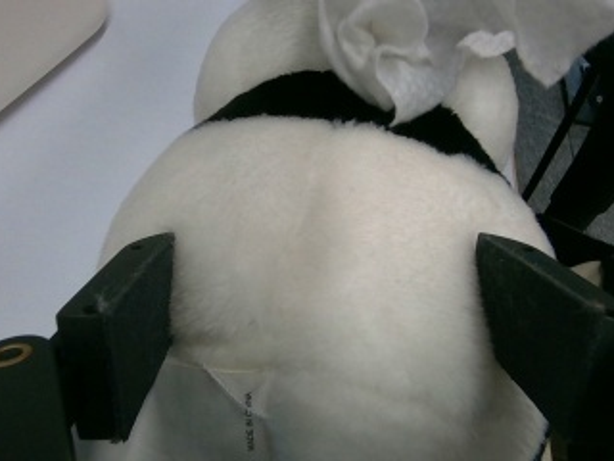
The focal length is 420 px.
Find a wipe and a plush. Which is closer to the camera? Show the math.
Wipe: at (400, 43), depth ≈ 11.3 cm
Plush: at (330, 365), depth ≈ 7.8 cm
Compare the depths: 7.8 < 11.3
Closer: plush
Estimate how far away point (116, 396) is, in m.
0.065
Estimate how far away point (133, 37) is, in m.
0.296
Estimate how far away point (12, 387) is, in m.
0.056
